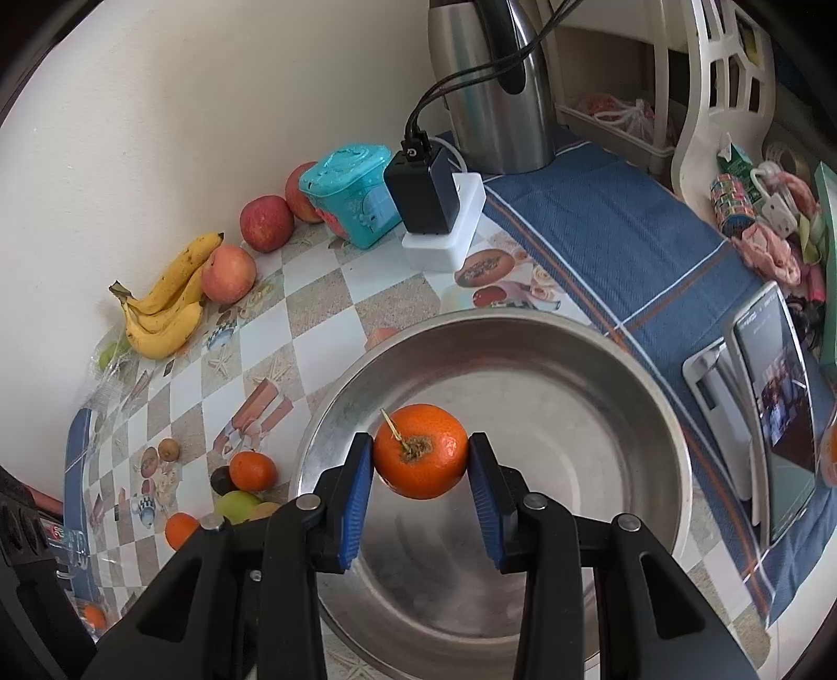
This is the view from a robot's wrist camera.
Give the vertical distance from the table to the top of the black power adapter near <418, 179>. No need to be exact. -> Its top is 11 centimeters up.
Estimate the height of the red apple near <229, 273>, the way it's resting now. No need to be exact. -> Its top is 6 centimeters up.
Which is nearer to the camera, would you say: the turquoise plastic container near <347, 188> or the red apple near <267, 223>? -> Going with the turquoise plastic container.
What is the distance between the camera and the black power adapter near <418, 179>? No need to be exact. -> Estimated at 20 centimeters.
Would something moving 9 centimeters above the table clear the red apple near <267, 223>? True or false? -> true
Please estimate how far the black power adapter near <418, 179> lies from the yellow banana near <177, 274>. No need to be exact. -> Estimated: 36 centimeters.
